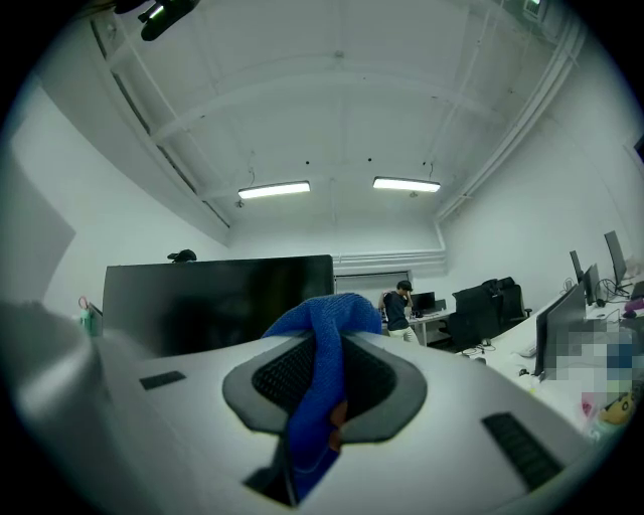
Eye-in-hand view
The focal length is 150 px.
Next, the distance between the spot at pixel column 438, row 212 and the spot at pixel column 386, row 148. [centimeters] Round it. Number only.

200

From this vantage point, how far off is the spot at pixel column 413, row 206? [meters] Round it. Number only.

3.20

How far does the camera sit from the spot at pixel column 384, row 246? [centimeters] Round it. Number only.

317

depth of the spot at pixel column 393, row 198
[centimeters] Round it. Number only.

302

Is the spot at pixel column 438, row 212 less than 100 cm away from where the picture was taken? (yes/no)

No

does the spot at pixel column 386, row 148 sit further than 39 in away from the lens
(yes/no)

Yes

